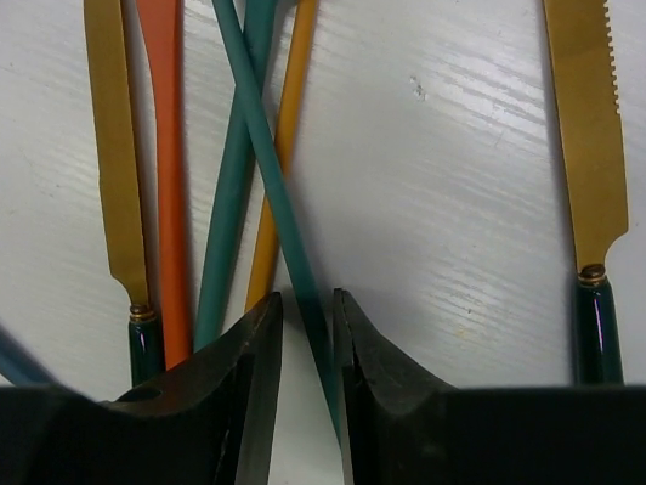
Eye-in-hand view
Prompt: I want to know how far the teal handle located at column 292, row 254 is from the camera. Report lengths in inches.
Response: 5.5 inches

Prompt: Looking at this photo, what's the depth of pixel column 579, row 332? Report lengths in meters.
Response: 0.140 meters

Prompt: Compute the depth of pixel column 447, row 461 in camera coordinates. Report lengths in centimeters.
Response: 3.6 centimeters

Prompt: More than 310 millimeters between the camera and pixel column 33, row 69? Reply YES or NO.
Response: NO

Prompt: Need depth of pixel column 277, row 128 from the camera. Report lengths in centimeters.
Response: 13.4 centimeters

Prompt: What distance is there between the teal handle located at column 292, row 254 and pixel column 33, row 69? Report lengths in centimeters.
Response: 9.2 centimeters

